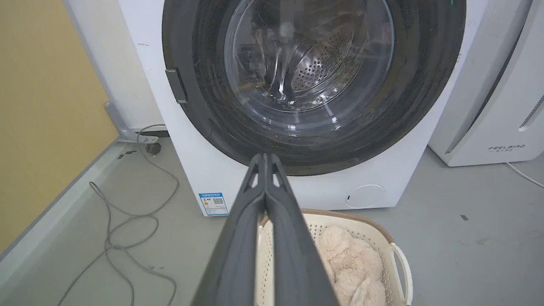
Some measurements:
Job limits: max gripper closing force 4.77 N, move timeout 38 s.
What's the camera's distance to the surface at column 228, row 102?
0.42 meters.
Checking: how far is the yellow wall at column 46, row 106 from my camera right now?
0.68 meters.
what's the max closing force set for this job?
The max gripper closing force is 4.77 N.
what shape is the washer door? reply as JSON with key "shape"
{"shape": "round"}
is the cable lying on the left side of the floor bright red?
No, it's grey.
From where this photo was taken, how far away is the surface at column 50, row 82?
0.69 meters.
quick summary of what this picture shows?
A gripper's dark fingers point toward a front-loading washing machine, with a basket of pale fluffy fabric on the grey floor in front of it.
